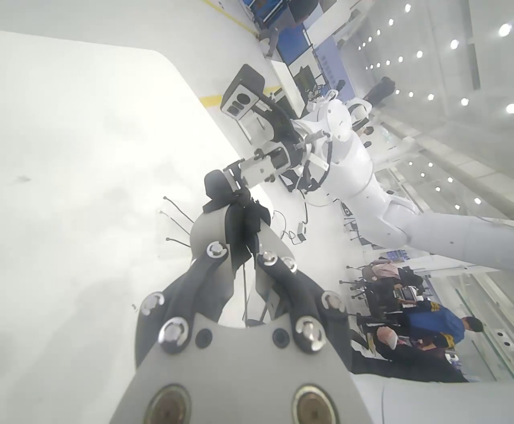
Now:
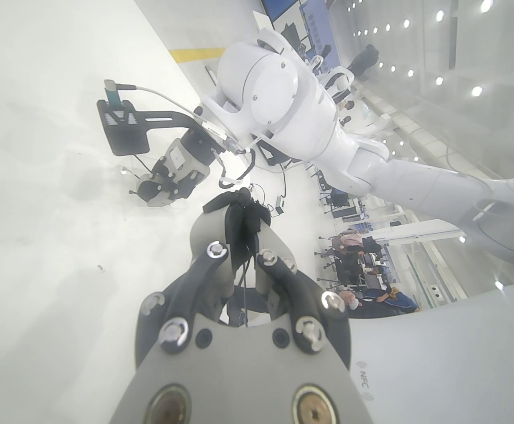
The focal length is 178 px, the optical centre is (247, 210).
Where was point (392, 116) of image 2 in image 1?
[416, 138]
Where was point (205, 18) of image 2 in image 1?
[229, 69]
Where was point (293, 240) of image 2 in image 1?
[318, 269]
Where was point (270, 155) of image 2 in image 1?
[290, 183]
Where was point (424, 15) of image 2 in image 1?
[437, 45]
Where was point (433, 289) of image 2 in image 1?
[500, 335]
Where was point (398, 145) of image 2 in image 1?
[427, 167]
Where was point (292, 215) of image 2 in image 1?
[315, 242]
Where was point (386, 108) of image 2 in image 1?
[408, 131]
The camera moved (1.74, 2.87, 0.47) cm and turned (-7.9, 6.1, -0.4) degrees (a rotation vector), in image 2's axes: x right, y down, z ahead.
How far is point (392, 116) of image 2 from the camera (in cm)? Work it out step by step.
In image 1: (416, 138)
Lens distortion: small
Corrected for the turn = (416, 138) rotated by (7.9, -6.1, 0.4) degrees = (393, 117)
Parallax in x = 393 − 392 = 1 px, too small to triangulate
Depth by eye ≈ 488.6 cm
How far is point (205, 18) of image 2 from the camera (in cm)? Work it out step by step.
In image 1: (229, 69)
Lens distortion: small
Corrected for the turn = (229, 69) rotated by (7.9, -6.1, 0.4) degrees = (207, 20)
Parallax in x = 207 − 205 = 2 px, too small to triangulate
Depth by eye ≈ 217.6 cm
